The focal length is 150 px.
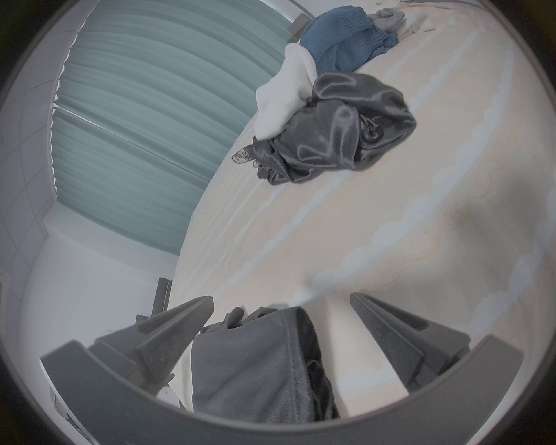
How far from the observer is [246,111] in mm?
1142

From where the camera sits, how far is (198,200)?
1.689m

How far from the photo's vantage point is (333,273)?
4.38 inches

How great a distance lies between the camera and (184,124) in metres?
1.090

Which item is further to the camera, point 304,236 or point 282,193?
point 282,193

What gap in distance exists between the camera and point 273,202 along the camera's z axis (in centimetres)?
22.3

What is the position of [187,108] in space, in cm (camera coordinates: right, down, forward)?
(-79.9, -101.0, 99.9)

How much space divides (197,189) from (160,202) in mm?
560

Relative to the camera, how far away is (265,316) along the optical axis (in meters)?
0.117

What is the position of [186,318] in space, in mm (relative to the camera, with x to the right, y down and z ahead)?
(-47, 50, 62)

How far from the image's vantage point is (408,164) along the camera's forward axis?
0.290 feet

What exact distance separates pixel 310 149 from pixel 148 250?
9.481 ft

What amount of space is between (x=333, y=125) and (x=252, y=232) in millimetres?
185

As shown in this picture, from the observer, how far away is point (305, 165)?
158 millimetres

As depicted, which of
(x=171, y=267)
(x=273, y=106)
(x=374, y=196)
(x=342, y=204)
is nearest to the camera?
(x=374, y=196)

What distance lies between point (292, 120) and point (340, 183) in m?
0.114

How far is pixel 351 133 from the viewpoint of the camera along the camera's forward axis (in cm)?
11.3

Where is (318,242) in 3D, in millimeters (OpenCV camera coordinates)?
(38, 18, 135)

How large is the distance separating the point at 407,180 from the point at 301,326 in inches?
5.20

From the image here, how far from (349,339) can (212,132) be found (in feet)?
5.243

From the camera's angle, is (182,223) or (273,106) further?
(182,223)

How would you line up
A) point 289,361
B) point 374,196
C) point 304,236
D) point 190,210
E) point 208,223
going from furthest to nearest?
point 190,210, point 208,223, point 304,236, point 374,196, point 289,361

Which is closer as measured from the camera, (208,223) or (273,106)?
(273,106)
